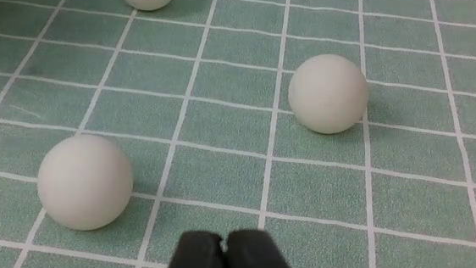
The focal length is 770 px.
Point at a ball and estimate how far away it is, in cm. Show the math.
Pixel: (328, 85)
Edge pixels: (289, 88), (367, 99)
Span in the image = sqrt((367 - 289)^2 + (99 - 88)^2) = 79 px
Actual span ≈ 3.9 cm
Distance from the camera = focal length * actual span / span in the image = 770 * 3.9 / 79 = 38.0 cm
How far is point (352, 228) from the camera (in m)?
0.346
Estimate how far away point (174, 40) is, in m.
0.469
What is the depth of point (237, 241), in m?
0.111
